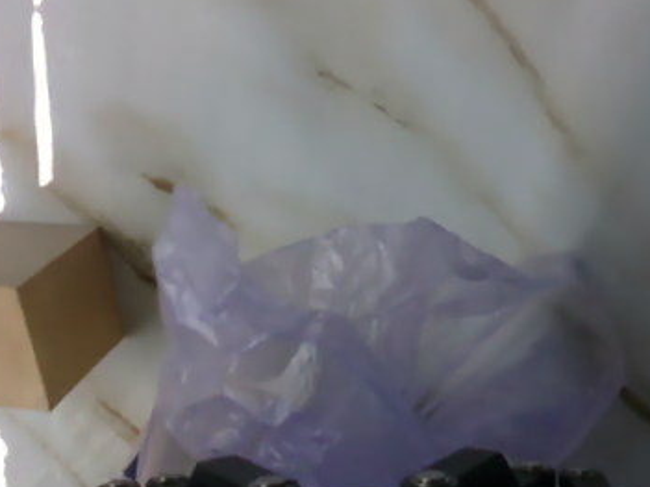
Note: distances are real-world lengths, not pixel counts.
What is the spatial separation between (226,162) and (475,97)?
0.106m

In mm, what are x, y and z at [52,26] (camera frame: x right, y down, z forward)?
(-108, -86, 339)

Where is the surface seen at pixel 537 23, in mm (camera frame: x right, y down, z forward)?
(73, -76, 283)

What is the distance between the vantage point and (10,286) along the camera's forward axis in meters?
0.334

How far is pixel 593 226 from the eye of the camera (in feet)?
1.021

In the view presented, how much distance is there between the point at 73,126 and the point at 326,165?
11.2cm

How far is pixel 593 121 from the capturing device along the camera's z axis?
293 mm

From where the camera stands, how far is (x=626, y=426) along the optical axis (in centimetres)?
34.8

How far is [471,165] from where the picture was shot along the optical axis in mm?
314

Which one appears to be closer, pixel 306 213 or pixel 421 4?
pixel 421 4

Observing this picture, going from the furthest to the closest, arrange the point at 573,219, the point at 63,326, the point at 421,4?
the point at 63,326 > the point at 573,219 > the point at 421,4

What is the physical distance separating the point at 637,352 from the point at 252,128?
7.00 inches

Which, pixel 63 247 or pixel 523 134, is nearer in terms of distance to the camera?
pixel 523 134

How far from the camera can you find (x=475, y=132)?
30.8 centimetres

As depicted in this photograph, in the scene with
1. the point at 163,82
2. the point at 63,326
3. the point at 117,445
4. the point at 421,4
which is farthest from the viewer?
the point at 117,445

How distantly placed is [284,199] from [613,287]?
0.136 meters

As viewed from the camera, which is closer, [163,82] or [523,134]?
[523,134]

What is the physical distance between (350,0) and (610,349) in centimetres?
16.4

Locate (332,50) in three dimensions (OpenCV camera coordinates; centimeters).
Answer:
(0.3, -7.1, 30.9)

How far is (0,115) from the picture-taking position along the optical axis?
0.366 metres

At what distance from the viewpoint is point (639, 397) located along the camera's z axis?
13.36 inches

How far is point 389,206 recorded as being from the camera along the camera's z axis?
0.332 metres

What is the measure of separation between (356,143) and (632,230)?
4.30 inches
